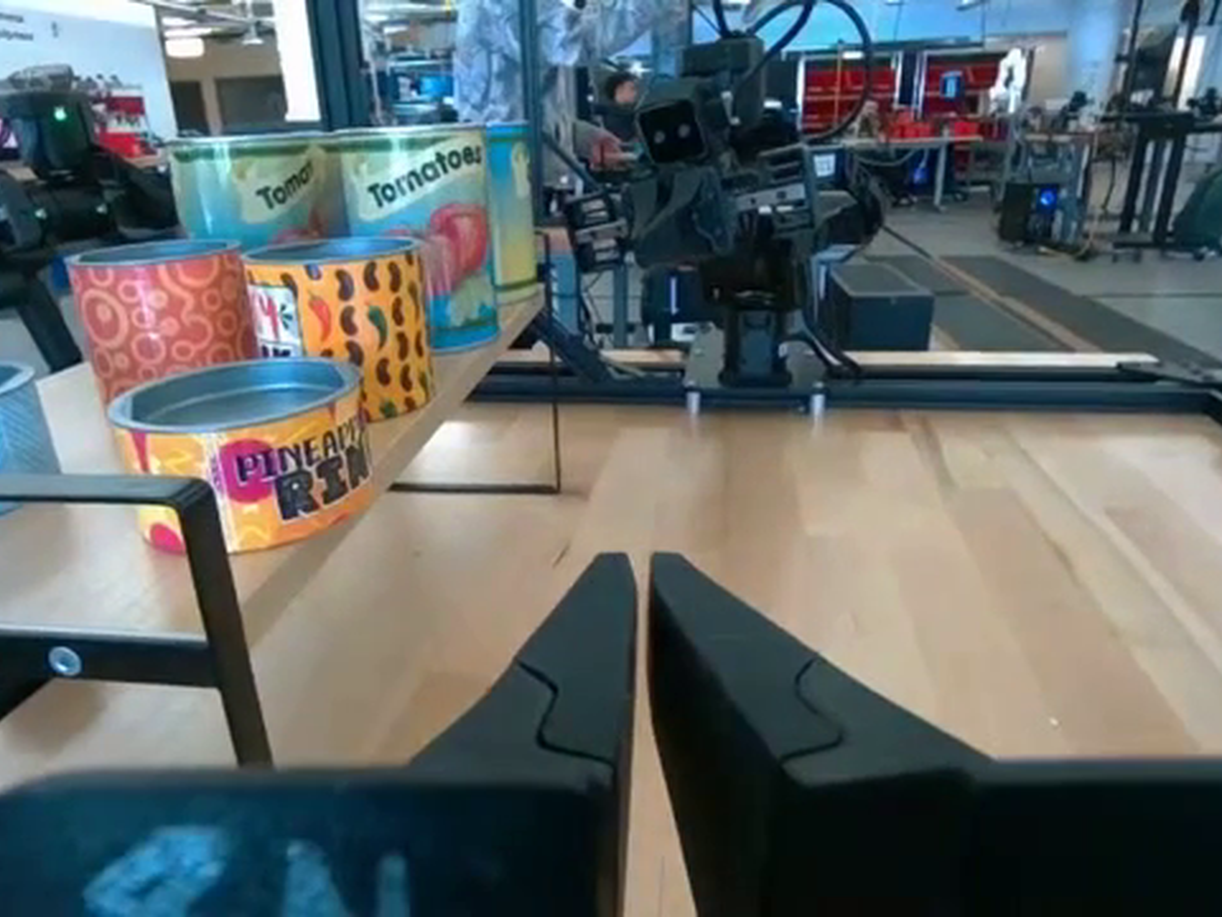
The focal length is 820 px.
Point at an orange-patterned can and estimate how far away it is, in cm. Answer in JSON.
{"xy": [337, 291], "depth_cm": 27.7}
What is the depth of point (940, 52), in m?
4.805
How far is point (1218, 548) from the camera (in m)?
0.470
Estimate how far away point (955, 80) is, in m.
4.853
